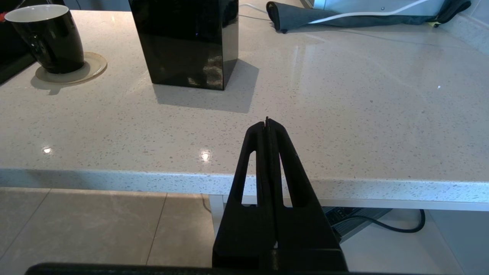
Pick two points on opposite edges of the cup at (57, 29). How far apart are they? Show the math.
Physical size ~ 8.2 cm
Endpoints: (31, 50), (72, 18)
Apparent size = sqrt((72 - 31)**2 + (50 - 18)**2) = 52 px
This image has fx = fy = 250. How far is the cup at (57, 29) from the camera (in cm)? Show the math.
Distance from the camera = focal length * physical size / apparent size = 250 * 8.2 / 52 = 39.4 cm
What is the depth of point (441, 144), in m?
0.30
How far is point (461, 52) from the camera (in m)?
0.52
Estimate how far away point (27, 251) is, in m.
1.03
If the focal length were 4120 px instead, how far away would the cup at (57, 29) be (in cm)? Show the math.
Distance from the camera = focal length * physical size / apparent size = 4120 * 8.2 / 52 = 649.7 cm
